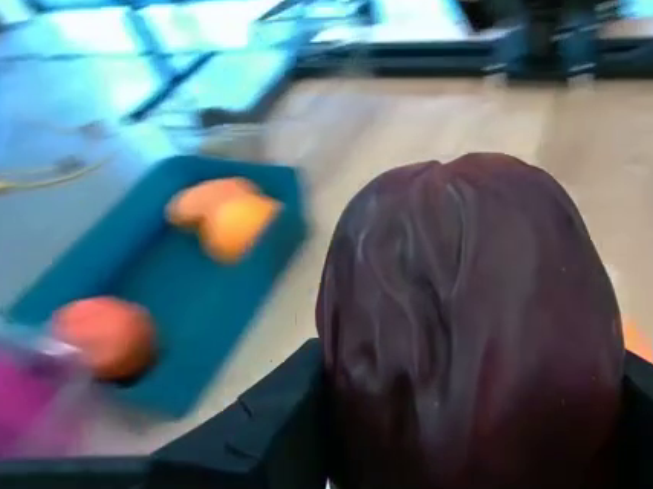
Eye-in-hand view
How much distance separates the camera from the blue bin located at 135,260?
A: 0.53 meters
B: 0.84 meters
C: 1.33 meters

A

What's the distance from my viewpoint to the orange fruit located at 233,225?
A: 0.16 meters
B: 0.32 meters
C: 0.22 meters
D: 0.45 meters

D

wondering how long the orange fruit located at 233,225 is
A: 0.07 meters
B: 0.05 meters
C: 0.03 meters
D: 0.04 meters

A

